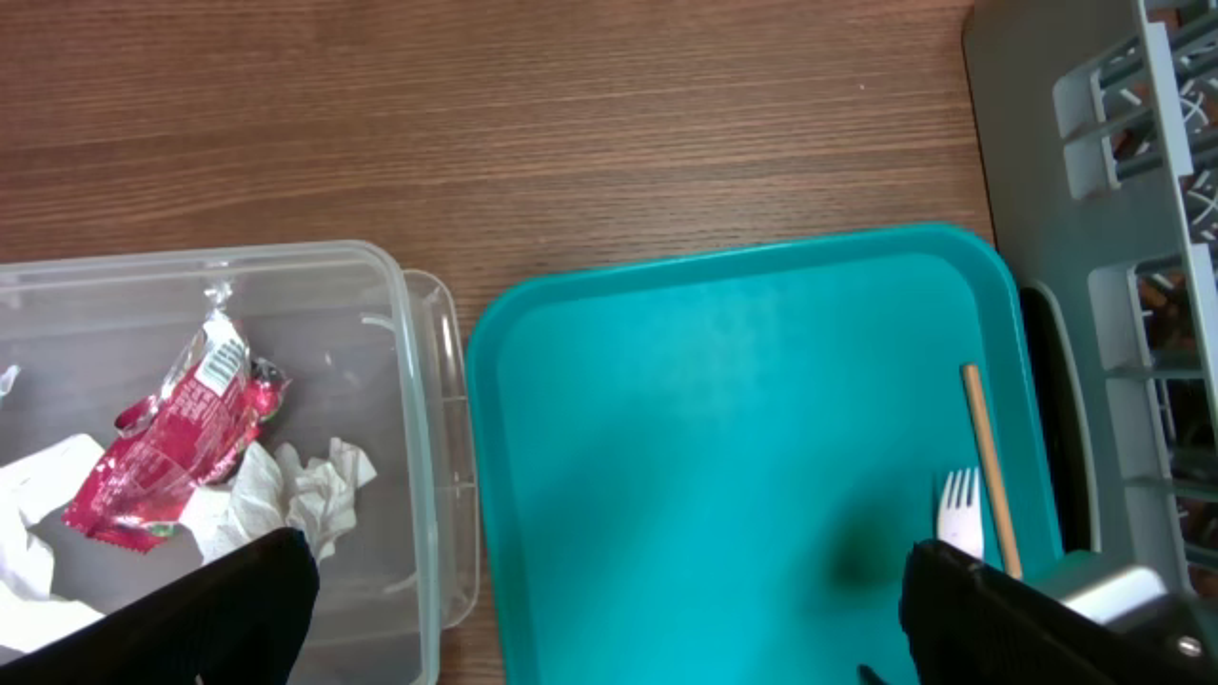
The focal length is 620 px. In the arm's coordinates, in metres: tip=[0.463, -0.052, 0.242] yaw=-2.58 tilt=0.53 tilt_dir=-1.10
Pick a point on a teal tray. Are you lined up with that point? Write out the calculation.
Teal tray: at (726, 429)
Where the gripper would land: (585, 438)
Error right in the picture ~ 0.076 m
Error up in the picture ~ 0.005 m
Picture right, in the arm's axes = (cos(yaw), sin(yaw)) = (cos(-2.58), sin(-2.58)) = (-0.846, -0.533)
Picture up, in the arm's axes = (-sin(yaw), cos(yaw)) = (0.533, -0.846)
Move = error right * picture right + error up * picture up = 0.076 * (-0.846, -0.533) + 0.005 * (0.533, -0.846) = (-0.062, -0.045) m
Target = tip + move = (0.463, -0.052) + (-0.062, -0.045) = (0.401, -0.097) m
Distance to move = sqrt((-0.062)**2 + (-0.045)**2) = 0.077 m
Lined up (within 0.02 m)? 0.077 >= 0.02, so no
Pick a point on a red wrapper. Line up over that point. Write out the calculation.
Red wrapper: at (187, 429)
Where the gripper would land: (585, 438)
Error right in the picture ~ -0.194 m
Error up in the picture ~ 0.005 m
Picture right, in the arm's axes = (cos(yaw), sin(yaw)) = (cos(-2.58), sin(-2.58)) = (-0.846, -0.533)
Picture up, in the arm's axes = (-sin(yaw), cos(yaw)) = (0.533, -0.846)
Move = error right * picture right + error up * picture up = -0.194 * (-0.846, -0.533) + 0.005 * (0.533, -0.846) = (0.167, 0.099) m
Target = tip + move = (0.463, -0.052) + (0.167, 0.099) = (0.630, 0.047) m
Distance to move = sqrt(0.167**2 + 0.099**2) = 0.194 m
Lined up already (within 0.02 m)? 0.194 >= 0.02, so no
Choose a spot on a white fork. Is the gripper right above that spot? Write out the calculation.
White fork: at (958, 526)
Where the gripper would land: (585, 438)
Error right in the picture ~ 0.204 m
Error up in the picture ~ -0.047 m
Picture right, in the arm's axes = (cos(yaw), sin(yaw)) = (cos(-2.58), sin(-2.58)) = (-0.846, -0.533)
Picture up, in the arm's axes = (-sin(yaw), cos(yaw)) = (0.533, -0.846)
Move = error right * picture right + error up * picture up = 0.204 * (-0.846, -0.533) + (-0.047) * (0.533, -0.846) = (-0.198, -0.069) m
Target = tip + move = (0.463, -0.052) + (-0.198, -0.069) = (0.265, -0.121) m
Distance to move = sqrt((-0.198)**2 + (-0.069)**2) = 0.210 m
Lined up (within 0.02 m)? 0.210 >= 0.02, so no
